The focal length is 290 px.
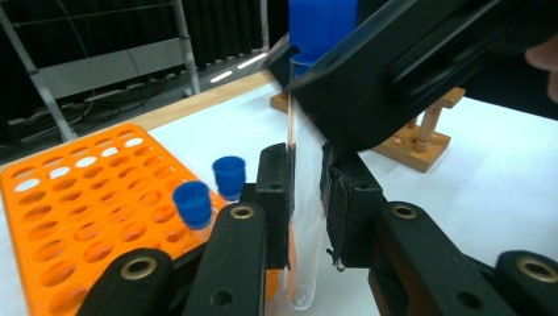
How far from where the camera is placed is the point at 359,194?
6.6 cm

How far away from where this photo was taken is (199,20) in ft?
6.92

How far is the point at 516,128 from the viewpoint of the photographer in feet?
1.24

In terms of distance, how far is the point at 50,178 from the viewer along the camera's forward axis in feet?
0.80

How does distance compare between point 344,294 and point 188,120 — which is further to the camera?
point 188,120

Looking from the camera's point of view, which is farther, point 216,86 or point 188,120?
point 216,86

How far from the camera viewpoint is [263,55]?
2.54 meters

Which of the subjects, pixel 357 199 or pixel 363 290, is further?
pixel 363 290

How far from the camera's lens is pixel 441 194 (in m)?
0.28

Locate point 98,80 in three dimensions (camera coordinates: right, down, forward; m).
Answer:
(-0.945, -0.404, 1.481)

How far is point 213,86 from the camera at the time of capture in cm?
206.3

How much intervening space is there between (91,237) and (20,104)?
2.05m

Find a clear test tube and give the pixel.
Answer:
(303, 217)

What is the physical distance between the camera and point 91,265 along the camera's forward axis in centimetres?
17.5

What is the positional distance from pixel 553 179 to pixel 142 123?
0.54 meters

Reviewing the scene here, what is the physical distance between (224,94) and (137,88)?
5.867 feet

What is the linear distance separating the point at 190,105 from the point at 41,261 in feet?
1.16

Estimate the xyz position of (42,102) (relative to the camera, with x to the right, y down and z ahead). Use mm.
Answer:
(-1440, -344, 1726)
